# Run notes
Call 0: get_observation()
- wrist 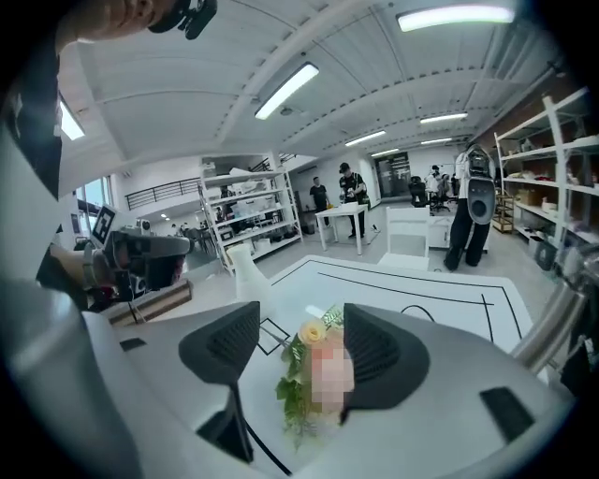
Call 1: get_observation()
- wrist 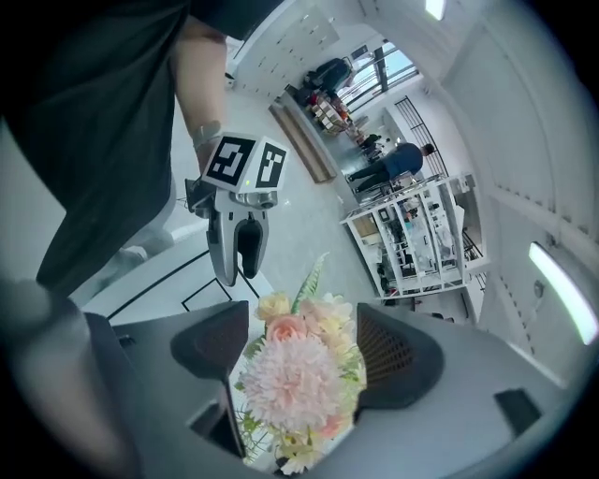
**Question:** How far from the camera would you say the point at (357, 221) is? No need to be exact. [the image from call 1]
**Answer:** Roughly 8 ft.

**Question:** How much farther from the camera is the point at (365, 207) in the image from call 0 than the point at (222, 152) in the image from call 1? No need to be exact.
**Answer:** 7 ft.

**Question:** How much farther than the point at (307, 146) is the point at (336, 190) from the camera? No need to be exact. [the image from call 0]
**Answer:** Roughly 5 ft.

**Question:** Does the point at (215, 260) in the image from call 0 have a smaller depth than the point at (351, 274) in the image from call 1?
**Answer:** No.

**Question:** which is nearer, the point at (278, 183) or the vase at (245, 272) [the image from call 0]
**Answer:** The vase at (245, 272).

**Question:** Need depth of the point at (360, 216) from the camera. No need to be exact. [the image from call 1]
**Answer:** Roughly 8 ft.

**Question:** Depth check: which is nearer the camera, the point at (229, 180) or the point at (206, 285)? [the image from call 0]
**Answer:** The point at (206, 285).

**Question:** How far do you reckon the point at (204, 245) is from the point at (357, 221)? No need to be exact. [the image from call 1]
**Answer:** Roughly 8 ft.

